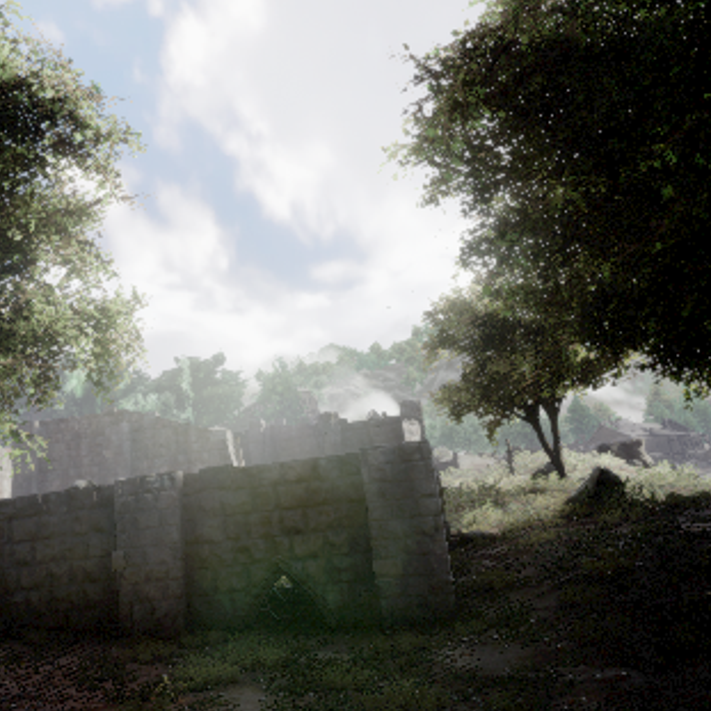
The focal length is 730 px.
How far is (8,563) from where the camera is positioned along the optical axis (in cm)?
1464

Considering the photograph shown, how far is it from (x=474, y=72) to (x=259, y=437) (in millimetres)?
37888

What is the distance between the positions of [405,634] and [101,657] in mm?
5021

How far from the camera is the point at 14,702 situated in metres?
9.59

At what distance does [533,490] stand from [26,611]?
63.1 ft

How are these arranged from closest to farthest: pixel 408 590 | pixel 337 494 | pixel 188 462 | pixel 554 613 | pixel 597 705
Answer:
1. pixel 597 705
2. pixel 554 613
3. pixel 408 590
4. pixel 337 494
5. pixel 188 462

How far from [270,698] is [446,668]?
2555mm

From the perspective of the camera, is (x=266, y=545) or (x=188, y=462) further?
(x=188, y=462)

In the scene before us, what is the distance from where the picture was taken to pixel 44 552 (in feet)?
48.0

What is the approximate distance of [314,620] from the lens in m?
13.9

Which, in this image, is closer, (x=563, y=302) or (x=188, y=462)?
(x=563, y=302)

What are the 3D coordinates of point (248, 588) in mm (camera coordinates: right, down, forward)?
(-2103, 4405, 14038)

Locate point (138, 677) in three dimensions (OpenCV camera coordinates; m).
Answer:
(-3.24, 4.73, 10.79)

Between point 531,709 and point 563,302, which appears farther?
point 563,302

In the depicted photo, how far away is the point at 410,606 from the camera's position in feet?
43.7

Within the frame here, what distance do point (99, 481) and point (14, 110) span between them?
28.5 metres

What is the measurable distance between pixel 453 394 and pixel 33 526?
2243cm

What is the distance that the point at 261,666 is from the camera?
11393 millimetres

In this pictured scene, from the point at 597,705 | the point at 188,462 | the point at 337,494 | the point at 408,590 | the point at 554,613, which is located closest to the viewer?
the point at 597,705

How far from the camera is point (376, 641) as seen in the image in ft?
39.7

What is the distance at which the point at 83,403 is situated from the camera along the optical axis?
73.8m

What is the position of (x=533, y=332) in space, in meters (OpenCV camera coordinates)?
(7.28, -1.03, 31.53)

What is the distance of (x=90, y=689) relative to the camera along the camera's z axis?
1027 centimetres
